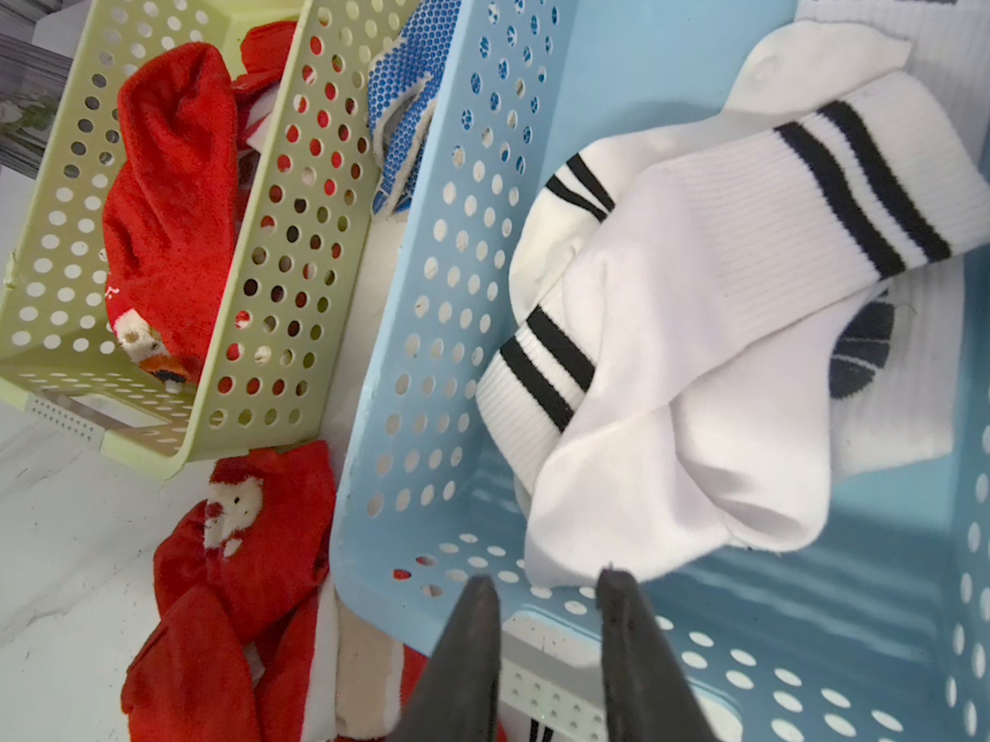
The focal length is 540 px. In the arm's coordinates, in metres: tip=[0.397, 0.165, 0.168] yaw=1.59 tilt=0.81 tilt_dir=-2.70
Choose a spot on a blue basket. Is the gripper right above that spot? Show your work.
Blue basket: pixel (906, 655)
Going straight down, the gripper lands at: (649, 538)
Gap right in the picture ≈ 0.074 m
Gap up in the picture ≈ -0.040 m
Picture right, in the arm's axes = (cos(yaw), sin(yaw)) = (cos(1.59), sin(1.59)) = (-0.019, 1.000)
Picture up, in the arm's axes = (-sin(yaw), cos(yaw)) = (-1.000, -0.019)
Move = gap right · picture right + gap up · picture up = 0.074 · (-0.019, 1.000) + (-0.040) · (-1.000, -0.019) = (0.039, 0.075) m
New position = tip + move = (0.397, 0.165) + (0.039, 0.075) = (0.436, 0.240) m
Distance to move = √(0.039² + 0.075²) = 0.085 m
Lined up (within 0.02 m)? 0.085 ≥ 0.02, so no
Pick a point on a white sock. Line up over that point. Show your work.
White sock: pixel (699, 273)
Going straight down, the gripper lands at: (649, 538)
Gap right in the picture ≈ 0.021 m
Gap up in the picture ≈ 0.079 m
Picture right, in the arm's axes = (cos(yaw), sin(yaw)) = (cos(1.59), sin(1.59)) = (-0.019, 1.000)
Picture up, in the arm's axes = (-sin(yaw), cos(yaw)) = (-1.000, -0.019)
Move = gap right · picture right + gap up · picture up = 0.021 · (-0.019, 1.000) + 0.079 · (-1.000, -0.019) = (-0.079, 0.019) m
New position = tip + move = (0.397, 0.165) + (-0.079, 0.019) = (0.318, 0.184) m
Distance to move = √((-0.079)² + 0.019²) = 0.081 m
Lined up to begin with (within 0.02 m)? 0.081 ≥ 0.02, so no
